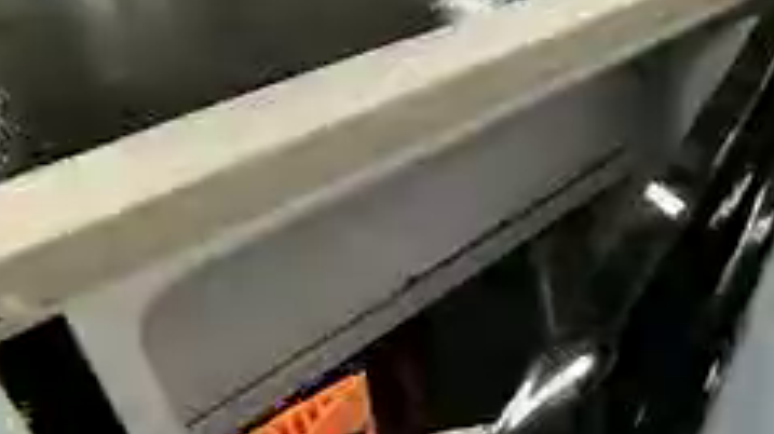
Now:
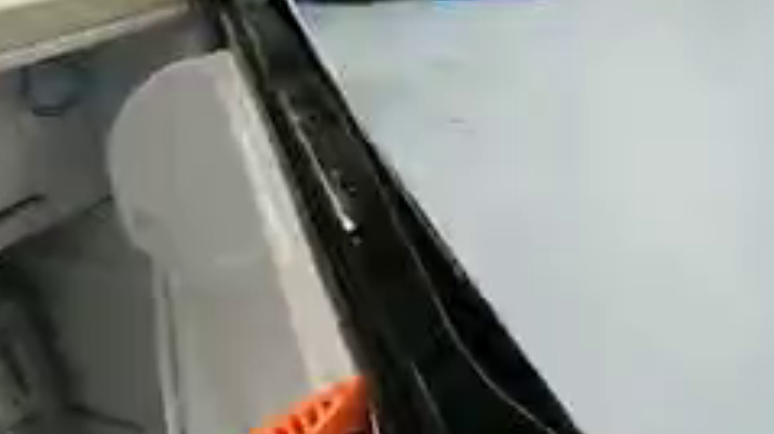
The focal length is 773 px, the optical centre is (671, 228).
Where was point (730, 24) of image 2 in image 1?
out of view
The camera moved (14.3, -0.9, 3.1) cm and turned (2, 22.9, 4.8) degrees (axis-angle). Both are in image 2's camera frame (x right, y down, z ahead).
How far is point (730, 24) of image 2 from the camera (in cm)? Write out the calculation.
Match in image 1: out of view, so can't triangulate
Depth ≈ 351.4 cm
